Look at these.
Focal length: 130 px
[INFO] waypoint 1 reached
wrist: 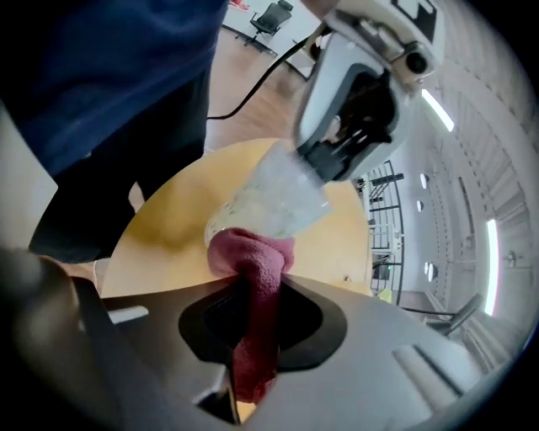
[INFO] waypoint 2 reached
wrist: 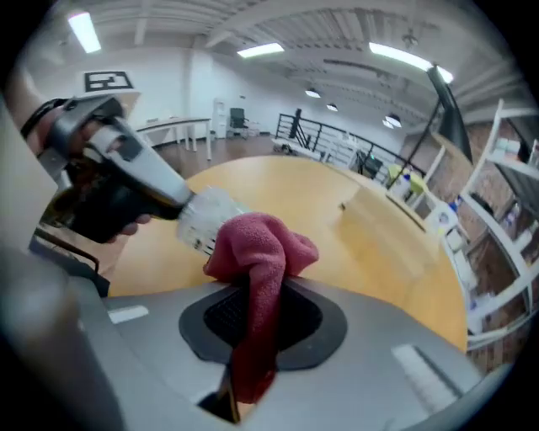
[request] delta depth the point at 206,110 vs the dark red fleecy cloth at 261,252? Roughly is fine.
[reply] 2786 mm.
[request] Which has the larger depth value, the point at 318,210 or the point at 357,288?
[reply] The point at 318,210.
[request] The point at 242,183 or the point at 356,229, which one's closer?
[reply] The point at 356,229.
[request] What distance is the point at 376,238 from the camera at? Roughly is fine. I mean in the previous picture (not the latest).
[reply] 2442 mm.
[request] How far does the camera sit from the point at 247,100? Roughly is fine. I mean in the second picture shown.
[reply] 3336 mm.
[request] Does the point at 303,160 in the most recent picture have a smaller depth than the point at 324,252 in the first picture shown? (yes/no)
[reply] No.
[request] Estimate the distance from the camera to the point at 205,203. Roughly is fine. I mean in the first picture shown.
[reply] 155 mm.
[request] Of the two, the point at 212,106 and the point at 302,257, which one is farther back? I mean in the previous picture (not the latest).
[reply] The point at 212,106.
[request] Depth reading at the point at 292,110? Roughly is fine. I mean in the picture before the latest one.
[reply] 1752 mm.
